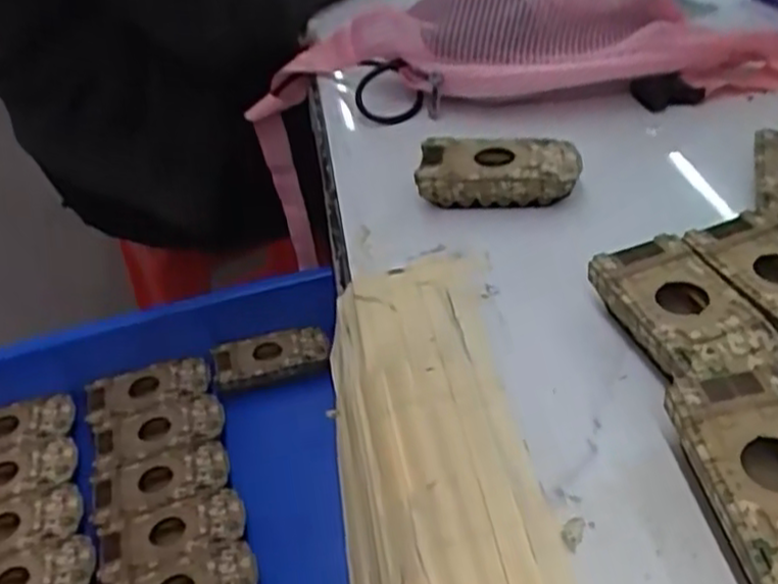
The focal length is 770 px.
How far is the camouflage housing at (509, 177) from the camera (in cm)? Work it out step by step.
Opposite edges: (413, 173), (582, 172)
Actual size ≈ 10.1 cm
Size in pixels = √((582 - 413)² + (173 - 172)²) = 169 px
Distance from the camera = focal length × actual size / size in pixels = 770 × 10.1 / 169 = 46.0 cm
